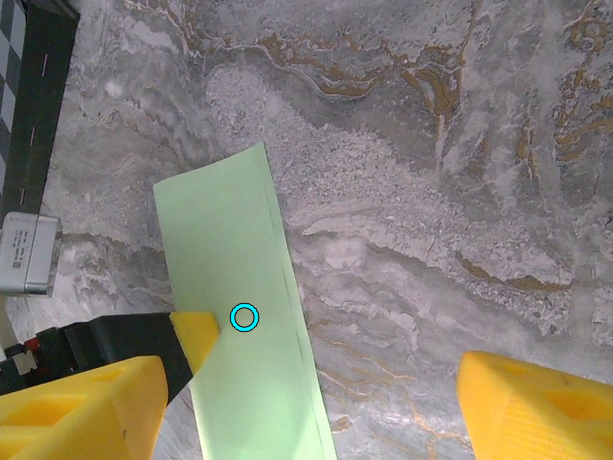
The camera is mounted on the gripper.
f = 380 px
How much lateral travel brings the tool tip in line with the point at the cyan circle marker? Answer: left by 40 mm
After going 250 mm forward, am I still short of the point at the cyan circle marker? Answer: no
